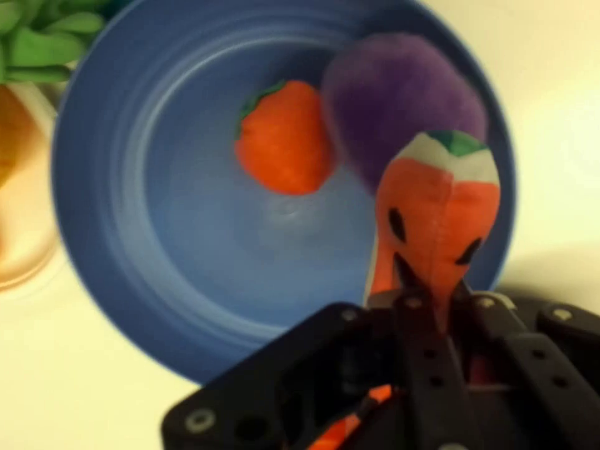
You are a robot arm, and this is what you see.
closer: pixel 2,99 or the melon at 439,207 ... the melon at 439,207
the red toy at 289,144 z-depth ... 213 mm
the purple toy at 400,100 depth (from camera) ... 176 mm
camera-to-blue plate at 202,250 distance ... 301 mm
